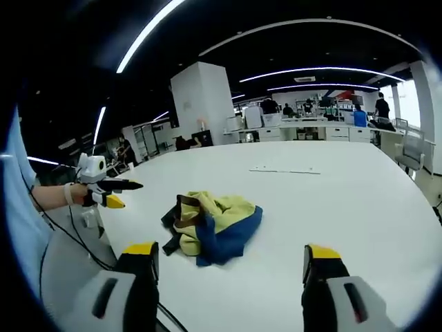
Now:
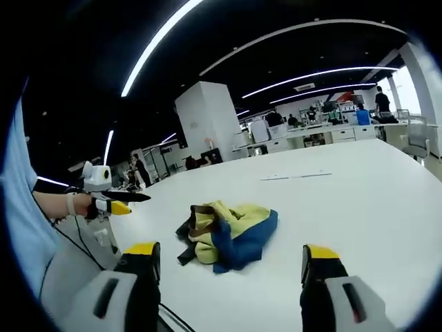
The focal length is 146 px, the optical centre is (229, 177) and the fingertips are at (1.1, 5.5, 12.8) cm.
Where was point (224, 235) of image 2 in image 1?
[208, 230]
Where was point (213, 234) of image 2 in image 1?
[197, 227]
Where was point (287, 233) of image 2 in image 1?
[270, 231]
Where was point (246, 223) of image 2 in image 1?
[231, 217]
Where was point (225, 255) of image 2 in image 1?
[208, 249]
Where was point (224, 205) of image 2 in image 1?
[210, 196]
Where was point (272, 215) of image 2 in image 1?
[257, 212]
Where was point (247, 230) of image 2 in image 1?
[231, 225]
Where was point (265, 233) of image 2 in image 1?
[249, 229]
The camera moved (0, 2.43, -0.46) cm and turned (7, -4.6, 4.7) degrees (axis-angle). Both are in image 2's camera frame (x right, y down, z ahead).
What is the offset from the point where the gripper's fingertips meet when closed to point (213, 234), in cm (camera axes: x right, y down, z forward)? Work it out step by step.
In image 1: (197, 227)
Lens distortion: small
Corrected for the turn = (197, 227) rotated by (-7, 4.6, -4.7) degrees = (213, 249)
Parallax in y = 249 − 234 = 15 px
Pixels from centre = 249 − 177 = 72 px
Depth = (focal length × move down − pixels from centre × move ahead) / parallax = (146 × 2.43 − 72 × (-0.46)) / 15 = (354.78 − (-33.12)) / 15 = 387.9 / 15 = 25.9 cm
Right of the camera ≈ -3.0 cm
Down from the camera ≈ 10.5 cm
From the fingertips = (right, down, depth) − fingertips = (-3.0, 10.5, 25.9) − (1.1, 5.5, 12.8) = (-4.1, 5.0, 13.1) cm
Between the fingers? no
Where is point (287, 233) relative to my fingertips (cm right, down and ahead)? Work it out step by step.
In image 1: (270, 231)
Lens distortion: too large to triangulate
Estimated depth ≈ 25.5 cm
Right of the camera ≈ 11.4 cm
Down from the camera ≈ 10.8 cm
From the fingertips = (right, down, depth) − fingertips = (11.4, 10.8, 25.5) − (1.1, 5.5, 12.8) = (10.3, 5.3, 12.7) cm
Between the fingers? no
